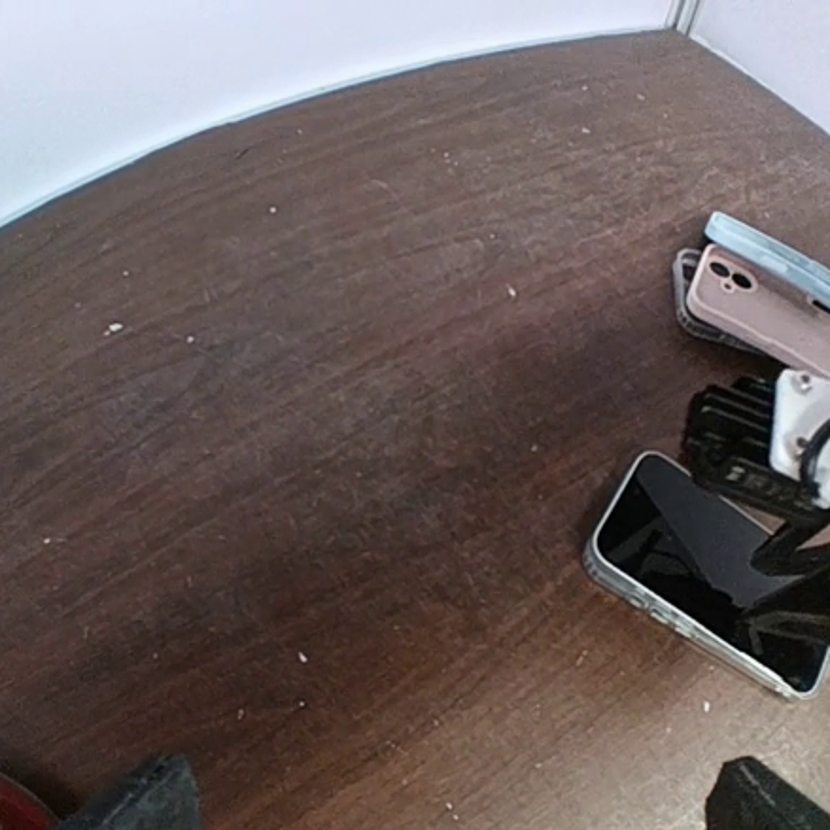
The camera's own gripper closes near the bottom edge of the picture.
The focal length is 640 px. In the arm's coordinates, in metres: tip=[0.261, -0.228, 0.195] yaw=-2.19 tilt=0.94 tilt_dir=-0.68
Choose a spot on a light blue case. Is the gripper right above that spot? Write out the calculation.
Light blue case: pixel (726, 231)
Where the gripper would land: (415, 801)
Error right in the picture: about 0.206 m
Error up in the picture: about 0.348 m
Picture right, in the arm's axes = (cos(yaw), sin(yaw)) = (cos(-2.19), sin(-2.19)) = (-0.580, -0.814)
Picture up, in the arm's axes = (-sin(yaw), cos(yaw)) = (0.814, -0.580)
Move = error right * picture right + error up * picture up = 0.206 * (-0.580, -0.814) + 0.348 * (0.814, -0.580) = (0.164, -0.370) m
Goal = tip + move = (0.261, -0.228) + (0.164, -0.370) = (0.425, -0.598) m
Distance to move = sqrt(0.164^2 + (-0.370)^2) = 0.405 m
Lined up (within 0.02 m)? 0.405 >= 0.02, so no
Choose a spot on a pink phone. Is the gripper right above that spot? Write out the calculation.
Pink phone: pixel (736, 297)
Where the gripper would land: (415, 801)
Error right in the picture: about 0.205 m
Error up in the picture: about 0.297 m
Picture right, in the arm's axes = (cos(yaw), sin(yaw)) = (cos(-2.19), sin(-2.19)) = (-0.580, -0.814)
Picture up, in the arm's axes = (-sin(yaw), cos(yaw)) = (0.814, -0.580)
Move = error right * picture right + error up * picture up = 0.205 * (-0.580, -0.814) + 0.297 * (0.814, -0.580) = (0.123, -0.339) m
Goal = tip + move = (0.261, -0.228) + (0.123, -0.339) = (0.384, -0.567) m
Distance to move = sqrt(0.123^2 + (-0.339)^2) = 0.361 m
Lined up (within 0.02 m)? 0.361 >= 0.02, so no
